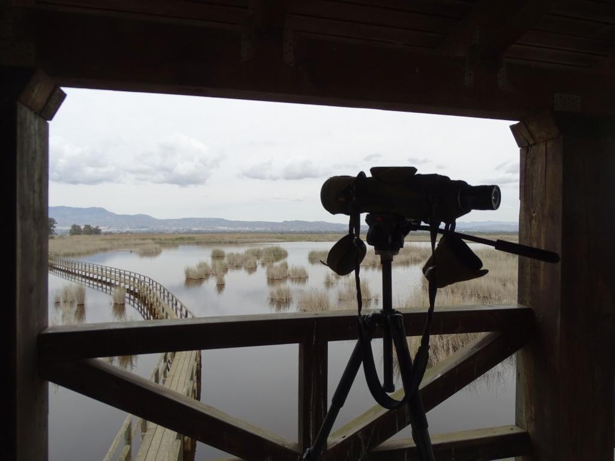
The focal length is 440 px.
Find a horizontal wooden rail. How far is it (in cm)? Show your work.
Position in the image: (256, 330)
Edges: (38, 344), (533, 315)
Span in the image = √((533 − 38)² + (344 − 315)²) = 496 px
Actual span ≈ 146.0 cm
Distance = focal length × actual span / span in the image = 440 × 146.0 / 496 = 129.5 cm
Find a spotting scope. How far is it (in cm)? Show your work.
Position in the image: (406, 195)
Edges: (321, 191), (500, 198)
Span in the image = √((500 − 321)² + (198 − 191)²) = 179 px
Actual span ≈ 38.5 cm
Distance = focal length × actual span / span in the image = 440 × 38.5 / 179 = 94.6 cm
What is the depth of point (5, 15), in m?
1.156
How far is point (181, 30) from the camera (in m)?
1.249
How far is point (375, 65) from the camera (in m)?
1.372
